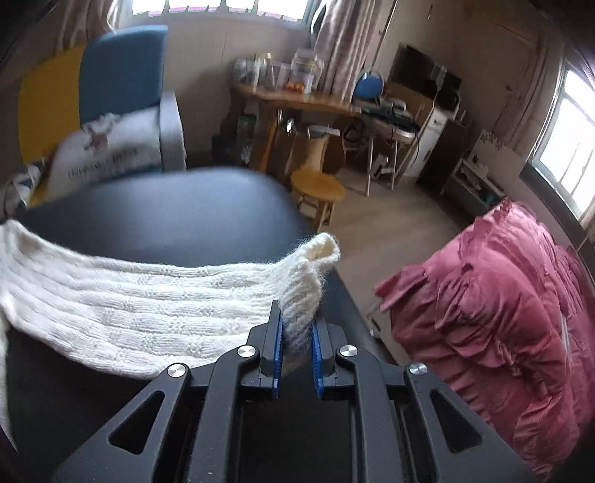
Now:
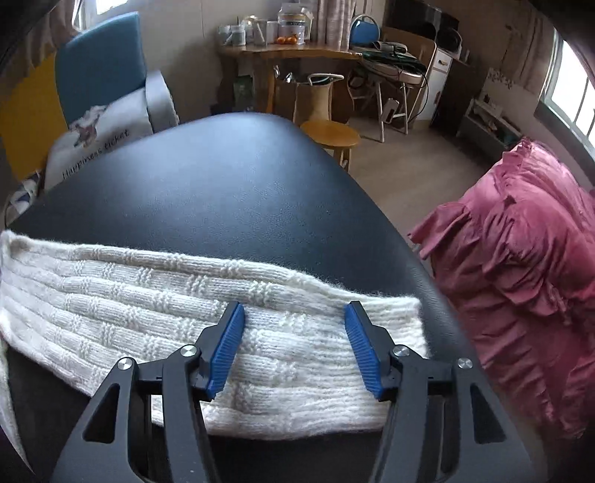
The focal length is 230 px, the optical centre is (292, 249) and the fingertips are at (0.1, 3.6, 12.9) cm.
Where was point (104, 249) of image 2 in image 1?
[115, 261]
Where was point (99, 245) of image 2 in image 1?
[112, 258]
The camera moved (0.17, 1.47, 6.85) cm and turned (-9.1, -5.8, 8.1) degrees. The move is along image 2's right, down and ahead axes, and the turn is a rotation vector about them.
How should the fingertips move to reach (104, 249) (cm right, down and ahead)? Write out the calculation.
Same point in image 1: (115, 261)
Lens distortion: too large to triangulate
Depth by eye ~ 13.6 cm
Right of the camera ~ -14.8 cm
Down from the camera ~ 0.0 cm
From the fingertips = (right, down, depth) - fingertips = (-14.8, 0.0, 13.6) - (0.1, 3.6, 12.9) = (-14.9, -3.6, 0.7) cm
Between the fingers? no
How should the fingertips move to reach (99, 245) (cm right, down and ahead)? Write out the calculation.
Same point in image 1: (112, 258)
Lens distortion: too large to triangulate
Depth by eye ~ 13.9 cm
Right of the camera ~ -15.8 cm
Down from the camera ~ -0.4 cm
From the fingertips = (right, down, depth) - fingertips = (-15.8, -0.4, 13.9) - (0.1, 3.6, 12.9) = (-15.9, -4.0, 1.0) cm
Between the fingers? no
